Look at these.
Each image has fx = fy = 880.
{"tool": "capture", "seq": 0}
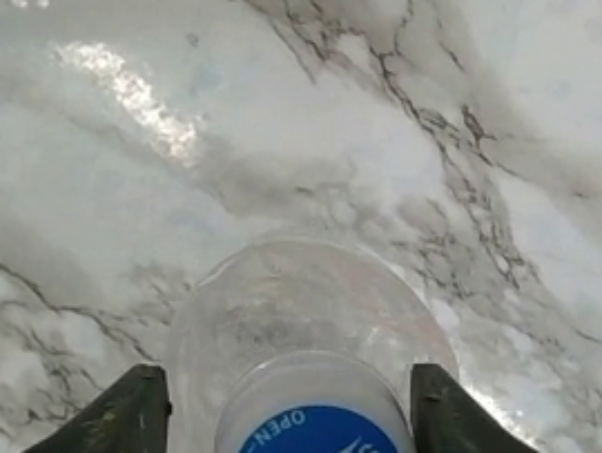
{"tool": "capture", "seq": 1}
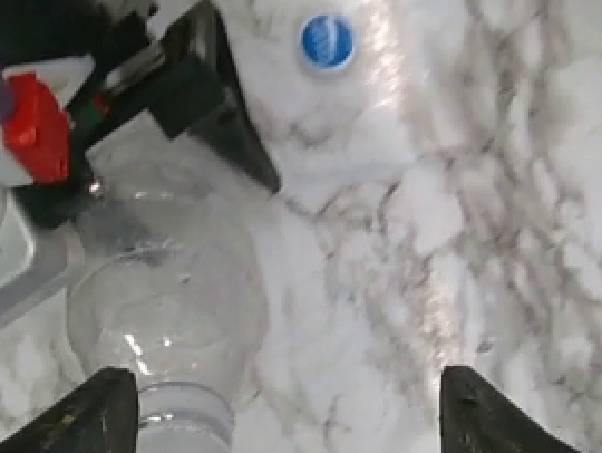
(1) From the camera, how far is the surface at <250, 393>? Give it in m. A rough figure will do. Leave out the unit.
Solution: 0.44
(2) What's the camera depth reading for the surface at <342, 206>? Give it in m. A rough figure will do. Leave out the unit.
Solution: 0.43
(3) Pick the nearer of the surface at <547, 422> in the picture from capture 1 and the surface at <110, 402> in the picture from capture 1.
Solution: surface at <110, 402> in the picture from capture 1
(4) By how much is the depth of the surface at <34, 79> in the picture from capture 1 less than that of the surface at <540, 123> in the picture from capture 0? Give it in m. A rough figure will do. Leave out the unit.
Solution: 0.15
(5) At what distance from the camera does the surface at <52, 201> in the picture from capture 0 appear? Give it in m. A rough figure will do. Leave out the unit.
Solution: 0.33
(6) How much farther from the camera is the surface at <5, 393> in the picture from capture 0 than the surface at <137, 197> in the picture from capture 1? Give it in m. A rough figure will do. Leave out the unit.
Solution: 0.05
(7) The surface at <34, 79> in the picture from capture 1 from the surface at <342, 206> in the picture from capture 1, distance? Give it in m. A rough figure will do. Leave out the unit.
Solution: 0.26
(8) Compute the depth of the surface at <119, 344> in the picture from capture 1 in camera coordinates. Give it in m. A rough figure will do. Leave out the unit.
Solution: 0.23
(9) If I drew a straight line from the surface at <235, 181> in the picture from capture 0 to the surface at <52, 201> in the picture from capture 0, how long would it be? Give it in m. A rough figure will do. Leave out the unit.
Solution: 0.07
